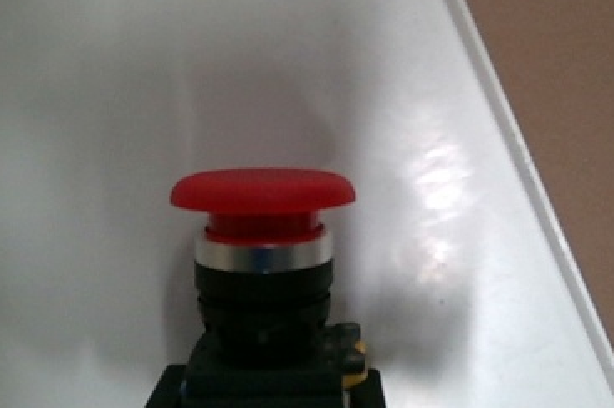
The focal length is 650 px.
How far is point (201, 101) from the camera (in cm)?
16.9
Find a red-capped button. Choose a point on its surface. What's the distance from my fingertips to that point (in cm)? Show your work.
Where the fingertips would meet: at (276, 407), depth ≈ 16.4 cm
Red-capped button: at (271, 206), depth ≈ 13.4 cm
Ahead = object depth − fingertip depth = 13.4 − 16.4 = -3.0 cm
Right of the fingertips ≈ 0.1 cm
Down from the fingertips ≈ -5.3 cm
Total distance = √(ahead² + right² + down²) = √((-3.0)² + 0.1² + (-5.3)²) = 6.1 cm
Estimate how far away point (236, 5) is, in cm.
16.6
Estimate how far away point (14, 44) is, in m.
0.168
